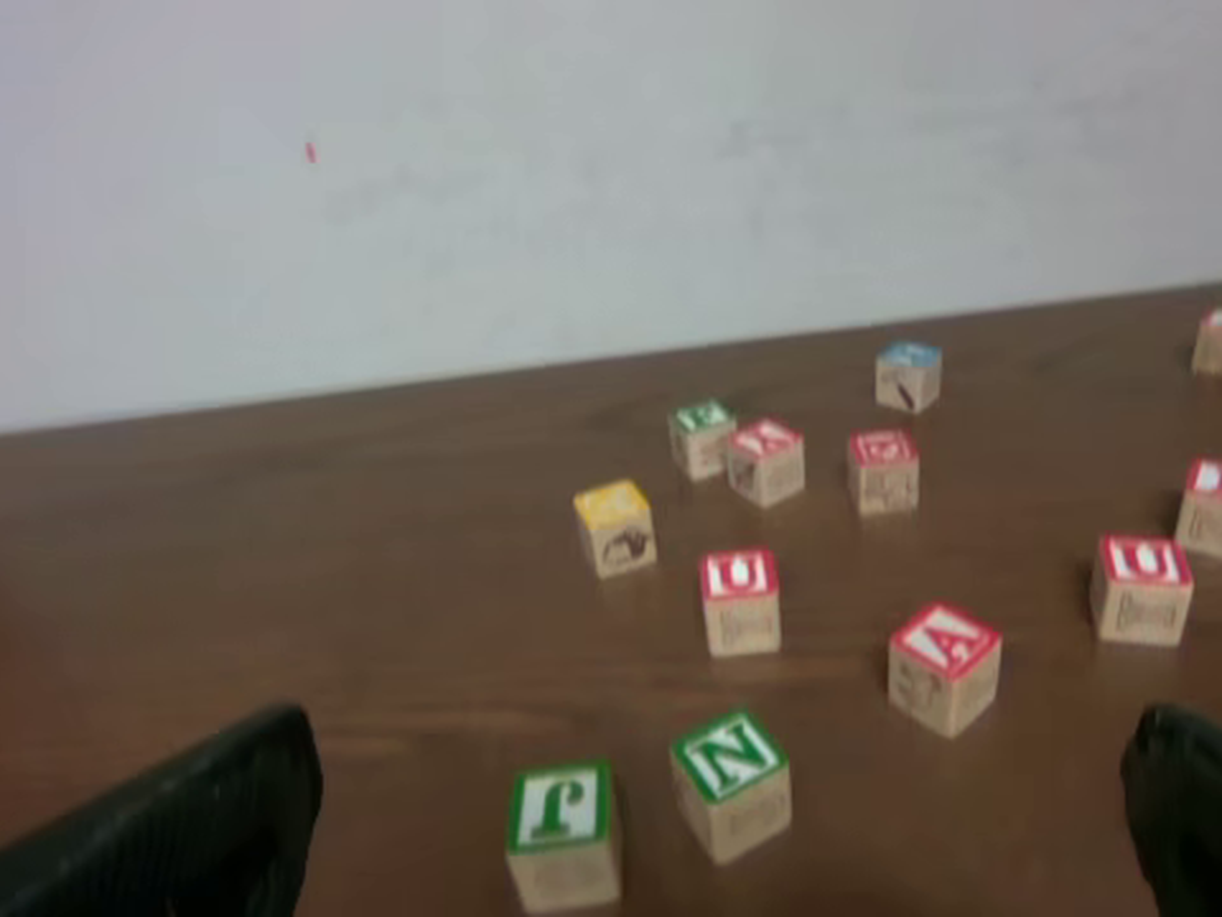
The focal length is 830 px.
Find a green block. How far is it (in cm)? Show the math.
Position in the image: (563, 793)
Opposite edges: (510, 814), (609, 800)
Apparent span = sqrt((609 - 510)**2 + (814 - 800)**2) = 100 px
Real span ~ 3.0 cm
Distance from the camera = focal length * real span / apparent span = 830 * 3.0 / 100 = 24.9 cm
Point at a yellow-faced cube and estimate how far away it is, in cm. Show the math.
Position in the image: (614, 510)
Opposite edges: (606, 487), (627, 571)
Apparent span = sqrt((627 - 606)**2 + (571 - 487)**2) = 87 px
Real span ~ 4.1 cm
Distance from the camera = focal length * real span / apparent span = 830 * 4.1 / 87 = 39.1 cm
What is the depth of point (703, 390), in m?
0.56
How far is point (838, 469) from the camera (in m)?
0.46
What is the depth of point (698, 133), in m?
0.55
